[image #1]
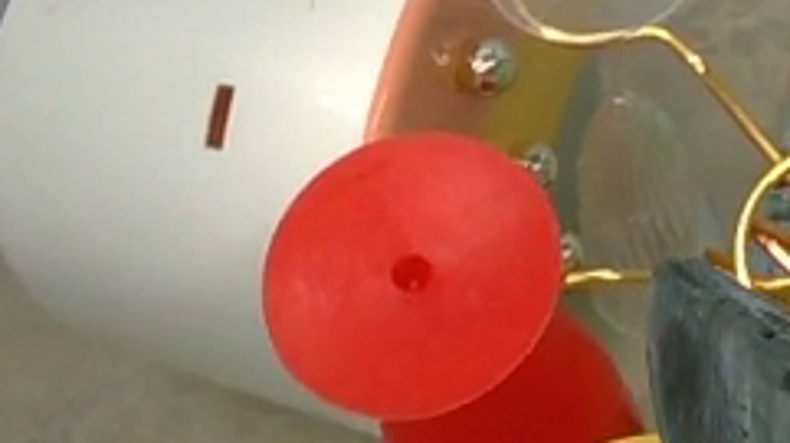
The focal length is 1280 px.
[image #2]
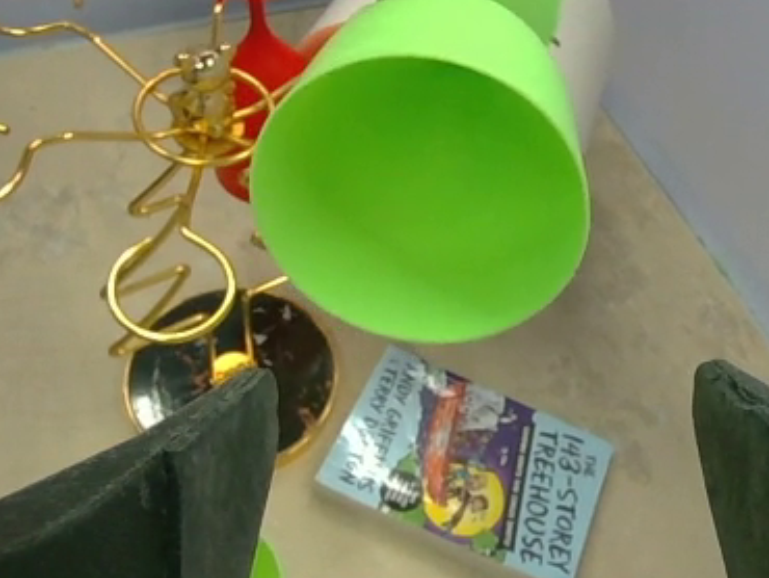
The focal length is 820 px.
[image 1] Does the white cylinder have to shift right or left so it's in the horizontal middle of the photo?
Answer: right
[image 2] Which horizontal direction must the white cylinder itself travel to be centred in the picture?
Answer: left
